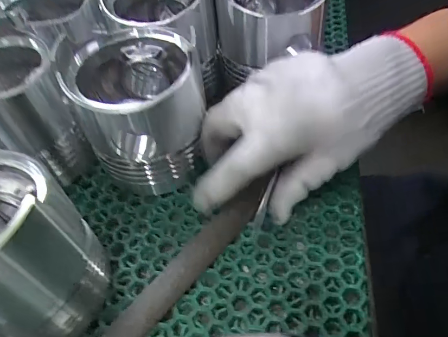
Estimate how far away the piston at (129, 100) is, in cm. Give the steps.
Opposite edges: (139, 28), (140, 194)
Physical size ≈ 11.5 cm
Apparent size = √((140 − 139)² + (194 − 28)²) = 166 px
Focal length ≈ 380 px
Depth = focal length × physical size ÷ apparent size = 380 × 11.5 ÷ 166 = 26.3 cm
